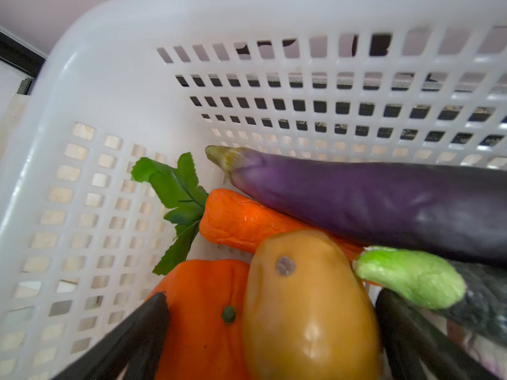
**Question:** Which object is farther from the gripper's fingertips in 3D space, the yellow-brown fruit at (309, 312) or the purple aubergine at (404, 211)?
**Answer:** the purple aubergine

**Question:** Is it the white basket at (108, 99) or the orange pepper at (203, 312) that is farther from the gripper's fingertips?
**Answer:** the white basket

